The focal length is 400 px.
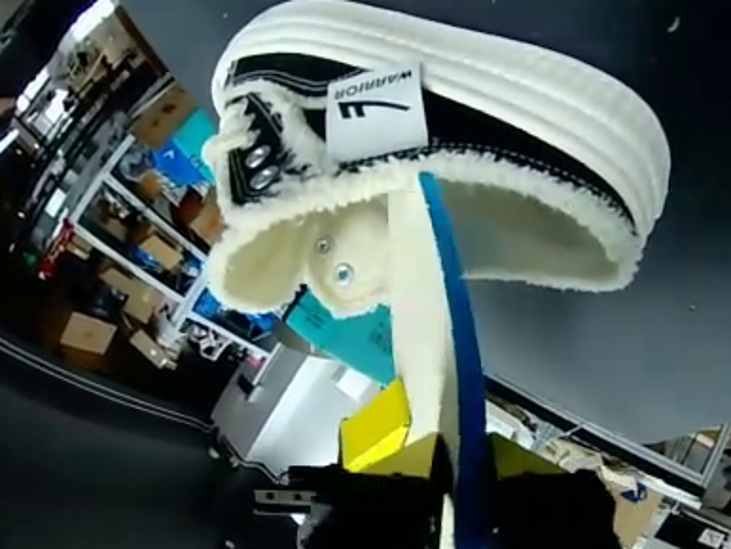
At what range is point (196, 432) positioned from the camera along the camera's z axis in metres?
3.813

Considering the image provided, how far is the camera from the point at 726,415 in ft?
0.732

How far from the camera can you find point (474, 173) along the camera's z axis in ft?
0.354

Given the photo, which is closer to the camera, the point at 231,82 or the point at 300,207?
the point at 300,207

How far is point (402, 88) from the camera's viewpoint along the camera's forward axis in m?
0.122

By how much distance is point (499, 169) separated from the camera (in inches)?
4.09

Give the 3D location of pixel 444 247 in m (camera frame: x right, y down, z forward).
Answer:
(0.023, -0.008, 0.115)

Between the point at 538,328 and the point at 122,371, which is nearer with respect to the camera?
the point at 538,328

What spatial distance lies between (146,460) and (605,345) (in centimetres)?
390.5

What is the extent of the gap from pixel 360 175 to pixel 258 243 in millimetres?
68

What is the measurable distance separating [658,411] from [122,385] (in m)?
4.063

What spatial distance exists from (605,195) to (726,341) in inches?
6.36

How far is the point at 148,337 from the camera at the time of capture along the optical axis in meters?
2.650

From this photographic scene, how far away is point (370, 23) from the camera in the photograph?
142 millimetres

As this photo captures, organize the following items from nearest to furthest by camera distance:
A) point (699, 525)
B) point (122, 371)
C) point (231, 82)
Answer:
point (231, 82), point (699, 525), point (122, 371)

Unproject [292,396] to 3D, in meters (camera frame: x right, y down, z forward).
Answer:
(-0.741, 1.159, 3.704)

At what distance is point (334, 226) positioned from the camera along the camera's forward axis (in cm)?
20.2

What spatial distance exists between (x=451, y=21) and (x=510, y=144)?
6.4 centimetres

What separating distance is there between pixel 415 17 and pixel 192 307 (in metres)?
3.192

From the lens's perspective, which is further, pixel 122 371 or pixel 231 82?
pixel 122 371

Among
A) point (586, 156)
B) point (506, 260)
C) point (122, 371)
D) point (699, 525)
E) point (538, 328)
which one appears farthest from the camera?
point (122, 371)

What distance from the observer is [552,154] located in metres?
0.102

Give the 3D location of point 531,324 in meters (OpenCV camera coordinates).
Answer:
(0.161, 0.050, 0.365)
